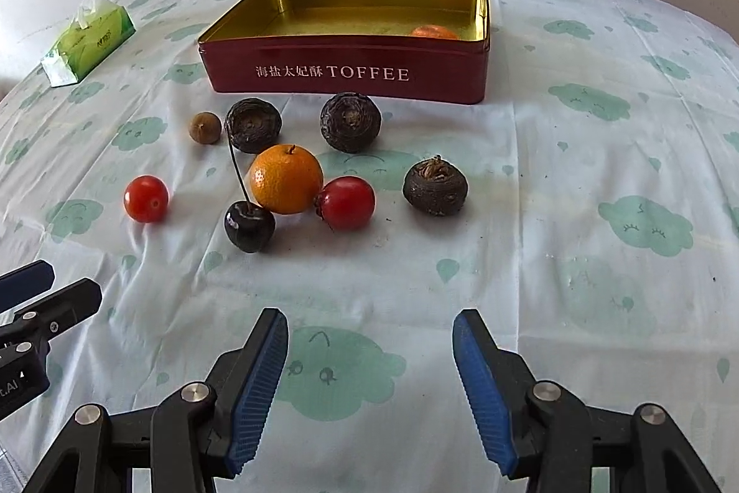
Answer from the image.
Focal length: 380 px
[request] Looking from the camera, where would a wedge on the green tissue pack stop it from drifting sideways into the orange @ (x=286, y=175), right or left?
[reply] Right
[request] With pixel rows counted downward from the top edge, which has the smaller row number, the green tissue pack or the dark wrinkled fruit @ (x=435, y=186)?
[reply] The green tissue pack
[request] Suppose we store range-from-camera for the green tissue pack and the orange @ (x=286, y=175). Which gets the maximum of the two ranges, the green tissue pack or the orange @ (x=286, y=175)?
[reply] The green tissue pack
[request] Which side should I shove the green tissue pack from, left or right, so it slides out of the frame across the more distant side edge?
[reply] Left
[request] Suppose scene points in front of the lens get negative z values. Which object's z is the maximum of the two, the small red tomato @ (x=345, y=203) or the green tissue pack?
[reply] The small red tomato
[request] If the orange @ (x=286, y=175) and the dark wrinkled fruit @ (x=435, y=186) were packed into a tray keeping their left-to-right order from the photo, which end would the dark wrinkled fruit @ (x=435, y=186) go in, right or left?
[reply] Right
